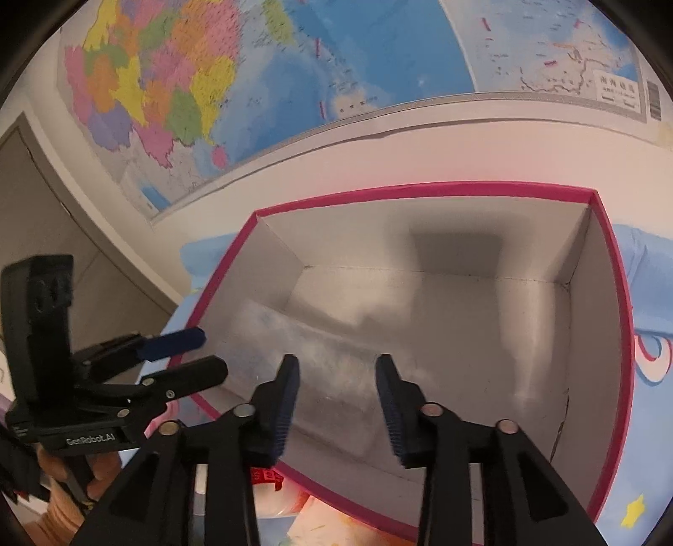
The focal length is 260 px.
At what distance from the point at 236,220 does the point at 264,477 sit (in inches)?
14.08

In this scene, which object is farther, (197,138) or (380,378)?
(197,138)

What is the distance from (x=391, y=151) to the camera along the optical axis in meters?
0.178

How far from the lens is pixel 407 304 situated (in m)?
0.215

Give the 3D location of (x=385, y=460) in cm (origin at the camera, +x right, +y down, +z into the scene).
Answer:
(3.1, 11.0, 14.6)

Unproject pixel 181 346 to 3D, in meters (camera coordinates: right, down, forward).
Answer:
(-0.123, 0.040, 0.174)

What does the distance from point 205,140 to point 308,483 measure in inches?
13.18

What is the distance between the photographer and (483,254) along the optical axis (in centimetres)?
16.9

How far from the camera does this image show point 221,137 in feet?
0.744

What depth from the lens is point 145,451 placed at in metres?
0.049

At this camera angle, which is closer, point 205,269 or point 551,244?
point 551,244

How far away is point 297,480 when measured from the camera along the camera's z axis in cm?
8.9

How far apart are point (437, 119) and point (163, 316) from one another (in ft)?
5.075

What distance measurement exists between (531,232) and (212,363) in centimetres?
21.2

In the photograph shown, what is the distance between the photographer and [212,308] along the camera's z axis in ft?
0.700

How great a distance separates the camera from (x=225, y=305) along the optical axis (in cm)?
22.5

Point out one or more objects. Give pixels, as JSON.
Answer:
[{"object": "map", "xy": [210, 84]}, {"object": "door", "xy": [50, 201]}]

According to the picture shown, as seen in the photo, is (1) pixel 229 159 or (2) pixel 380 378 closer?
(2) pixel 380 378
